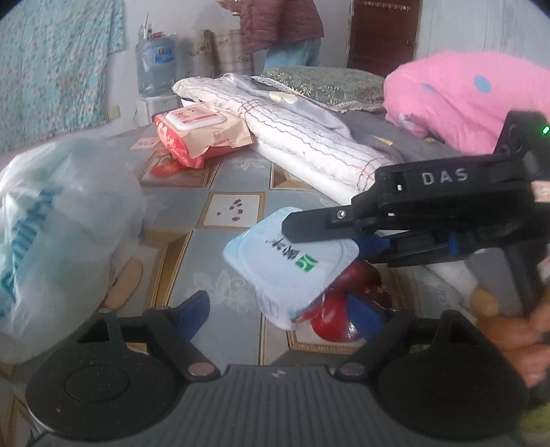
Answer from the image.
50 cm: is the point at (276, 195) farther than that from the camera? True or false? False
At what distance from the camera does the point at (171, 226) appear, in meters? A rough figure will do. The camera is 0.25 m from the point at (171, 226).
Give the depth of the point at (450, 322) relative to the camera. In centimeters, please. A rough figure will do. Close to 8 cm.
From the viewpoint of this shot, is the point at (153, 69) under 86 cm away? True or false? False
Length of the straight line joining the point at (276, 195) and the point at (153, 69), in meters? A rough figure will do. Straight line: 1.47 m.
